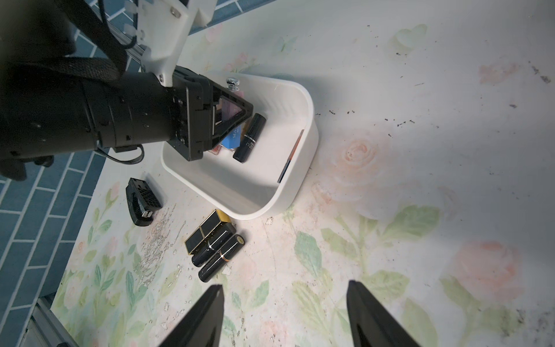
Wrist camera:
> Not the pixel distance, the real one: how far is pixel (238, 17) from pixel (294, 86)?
34.6 centimetres.
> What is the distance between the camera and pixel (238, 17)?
45.2 centimetres.
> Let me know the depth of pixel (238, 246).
27.1 centimetres.
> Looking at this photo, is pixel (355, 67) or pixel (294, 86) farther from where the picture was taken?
Pixel (355, 67).
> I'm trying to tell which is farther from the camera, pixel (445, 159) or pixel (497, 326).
Pixel (445, 159).
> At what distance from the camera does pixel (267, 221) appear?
27.5 centimetres.
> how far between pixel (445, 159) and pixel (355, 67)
16.4 centimetres.
